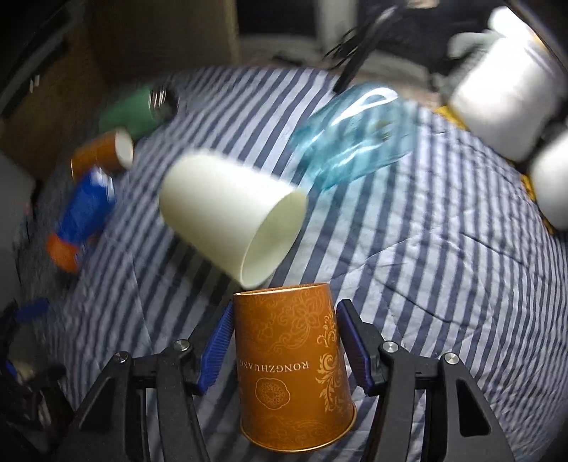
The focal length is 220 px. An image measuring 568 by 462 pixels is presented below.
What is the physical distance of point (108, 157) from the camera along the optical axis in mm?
197

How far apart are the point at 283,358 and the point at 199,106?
33.6cm

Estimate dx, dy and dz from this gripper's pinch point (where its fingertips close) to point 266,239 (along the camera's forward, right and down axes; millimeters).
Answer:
(6, -13, -41)

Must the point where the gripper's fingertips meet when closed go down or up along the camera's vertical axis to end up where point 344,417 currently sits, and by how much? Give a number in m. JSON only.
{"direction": "down", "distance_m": 0.048}

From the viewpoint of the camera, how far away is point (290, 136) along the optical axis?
0.22 metres

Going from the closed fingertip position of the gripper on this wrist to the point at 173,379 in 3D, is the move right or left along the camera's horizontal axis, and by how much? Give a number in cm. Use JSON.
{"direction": "left", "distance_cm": 3.8}

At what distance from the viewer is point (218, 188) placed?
0.12 m

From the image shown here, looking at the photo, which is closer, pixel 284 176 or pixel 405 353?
pixel 405 353

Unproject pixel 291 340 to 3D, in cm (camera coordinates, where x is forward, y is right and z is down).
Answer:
(8.8, 0.3, 4.1)

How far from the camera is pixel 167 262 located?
191mm

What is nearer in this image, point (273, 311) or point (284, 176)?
point (273, 311)

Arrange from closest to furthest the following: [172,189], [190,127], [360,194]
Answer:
[172,189] → [360,194] → [190,127]

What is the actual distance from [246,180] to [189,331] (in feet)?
0.45

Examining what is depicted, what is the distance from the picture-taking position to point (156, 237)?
201 millimetres

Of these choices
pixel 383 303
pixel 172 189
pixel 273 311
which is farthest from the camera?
pixel 383 303

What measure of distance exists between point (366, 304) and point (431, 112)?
10.85 inches

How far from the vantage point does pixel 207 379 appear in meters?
0.07

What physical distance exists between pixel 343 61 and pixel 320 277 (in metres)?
0.37

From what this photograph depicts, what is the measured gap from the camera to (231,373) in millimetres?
156

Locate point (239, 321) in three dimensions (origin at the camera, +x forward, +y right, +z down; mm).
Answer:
(102, -23, 37)

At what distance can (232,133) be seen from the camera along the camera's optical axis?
0.23 meters

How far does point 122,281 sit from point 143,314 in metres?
0.05

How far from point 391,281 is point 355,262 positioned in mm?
35

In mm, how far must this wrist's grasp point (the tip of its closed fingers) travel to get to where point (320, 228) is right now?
80

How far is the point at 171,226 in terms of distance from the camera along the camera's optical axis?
156mm

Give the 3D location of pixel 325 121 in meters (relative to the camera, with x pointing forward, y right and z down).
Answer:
(0.151, 0.032, -0.098)

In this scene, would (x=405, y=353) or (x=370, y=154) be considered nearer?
(x=405, y=353)
